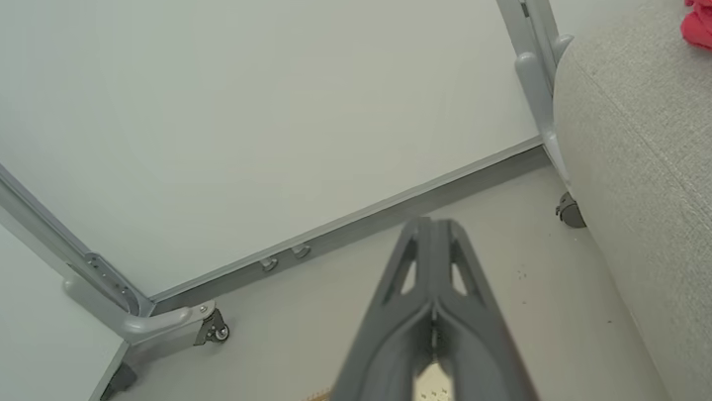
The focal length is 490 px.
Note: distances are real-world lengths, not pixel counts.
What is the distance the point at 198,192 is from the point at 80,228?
27.3cm

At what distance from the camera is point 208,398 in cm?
90.7

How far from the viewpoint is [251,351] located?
0.945m

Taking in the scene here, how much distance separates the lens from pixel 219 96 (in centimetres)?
87.7

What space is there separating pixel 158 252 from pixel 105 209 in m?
0.136

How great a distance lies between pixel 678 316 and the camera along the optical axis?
11.12 inches

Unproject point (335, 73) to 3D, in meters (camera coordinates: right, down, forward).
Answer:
(-0.034, -0.215, 0.836)

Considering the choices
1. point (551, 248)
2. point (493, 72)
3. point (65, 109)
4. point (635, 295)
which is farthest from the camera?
point (65, 109)

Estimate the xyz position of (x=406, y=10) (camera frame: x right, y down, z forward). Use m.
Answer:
(0.081, -0.304, 0.770)

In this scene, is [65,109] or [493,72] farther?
[65,109]

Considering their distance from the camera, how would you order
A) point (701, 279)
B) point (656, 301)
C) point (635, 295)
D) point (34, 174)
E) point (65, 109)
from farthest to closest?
point (34, 174) → point (65, 109) → point (635, 295) → point (656, 301) → point (701, 279)

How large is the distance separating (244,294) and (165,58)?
527 mm

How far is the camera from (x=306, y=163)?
938 mm

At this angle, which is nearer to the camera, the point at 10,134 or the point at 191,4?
the point at 191,4

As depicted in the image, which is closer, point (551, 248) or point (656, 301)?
point (656, 301)

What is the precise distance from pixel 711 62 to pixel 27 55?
0.982 metres

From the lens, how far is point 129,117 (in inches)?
35.96

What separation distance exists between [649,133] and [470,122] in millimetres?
540

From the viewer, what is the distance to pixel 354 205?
38.62 inches

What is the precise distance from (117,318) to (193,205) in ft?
0.881

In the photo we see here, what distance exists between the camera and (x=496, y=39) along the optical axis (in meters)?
0.778

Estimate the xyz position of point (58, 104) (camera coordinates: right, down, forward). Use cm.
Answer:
(-52.1, -16.9, 90.9)

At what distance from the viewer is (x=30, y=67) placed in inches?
34.50
